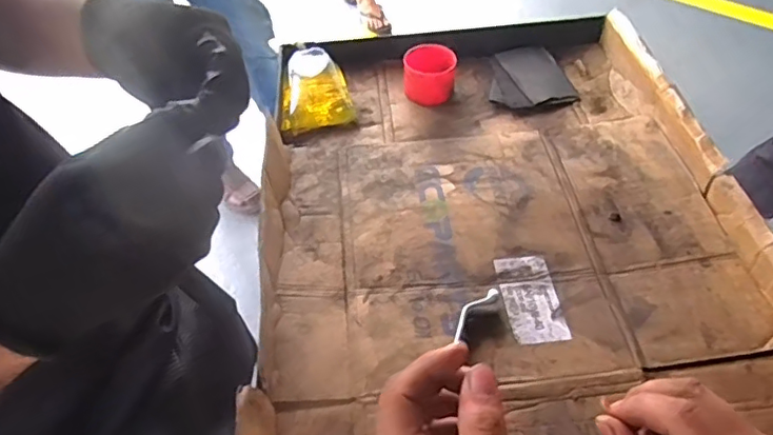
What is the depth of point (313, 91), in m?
0.755
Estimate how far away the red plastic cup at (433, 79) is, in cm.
77.3
